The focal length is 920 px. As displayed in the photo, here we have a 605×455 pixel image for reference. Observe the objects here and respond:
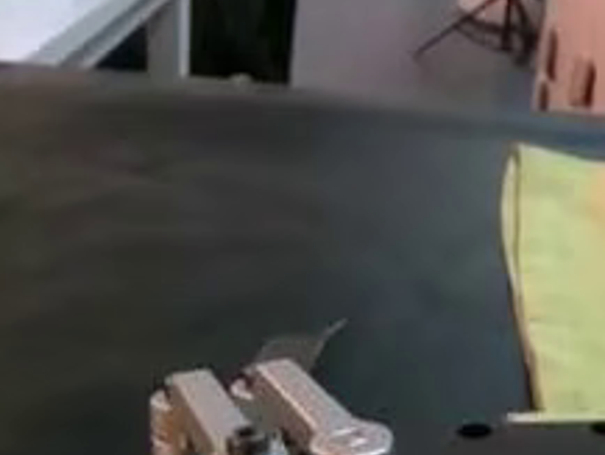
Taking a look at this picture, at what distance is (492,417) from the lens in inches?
12.28

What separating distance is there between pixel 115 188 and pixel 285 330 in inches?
5.50

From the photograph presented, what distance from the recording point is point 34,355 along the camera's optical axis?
340 millimetres

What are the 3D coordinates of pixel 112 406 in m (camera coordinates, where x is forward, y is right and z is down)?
(0.317, -0.058, 0.056)

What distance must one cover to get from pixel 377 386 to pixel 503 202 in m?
0.160

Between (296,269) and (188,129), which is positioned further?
(188,129)

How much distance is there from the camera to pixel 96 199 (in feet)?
1.457

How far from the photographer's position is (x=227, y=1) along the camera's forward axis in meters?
1.803

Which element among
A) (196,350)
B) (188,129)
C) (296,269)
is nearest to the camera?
(196,350)

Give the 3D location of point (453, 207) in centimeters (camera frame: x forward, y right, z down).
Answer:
(44.9, 7.4, -0.9)

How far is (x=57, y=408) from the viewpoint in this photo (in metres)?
0.316

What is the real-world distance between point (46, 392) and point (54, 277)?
72mm

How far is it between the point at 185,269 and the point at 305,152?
132 millimetres

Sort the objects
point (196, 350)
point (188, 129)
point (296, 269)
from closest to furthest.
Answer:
point (196, 350), point (296, 269), point (188, 129)

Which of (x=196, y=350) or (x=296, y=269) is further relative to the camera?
(x=296, y=269)

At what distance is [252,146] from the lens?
0.505 metres

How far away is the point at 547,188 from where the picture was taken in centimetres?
46.6

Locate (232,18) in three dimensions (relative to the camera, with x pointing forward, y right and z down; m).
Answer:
(1.818, -0.132, -0.409)

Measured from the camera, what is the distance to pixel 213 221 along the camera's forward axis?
428mm

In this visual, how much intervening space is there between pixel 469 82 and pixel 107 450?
292.5 centimetres

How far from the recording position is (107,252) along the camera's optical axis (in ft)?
1.324

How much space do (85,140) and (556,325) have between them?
26.8cm
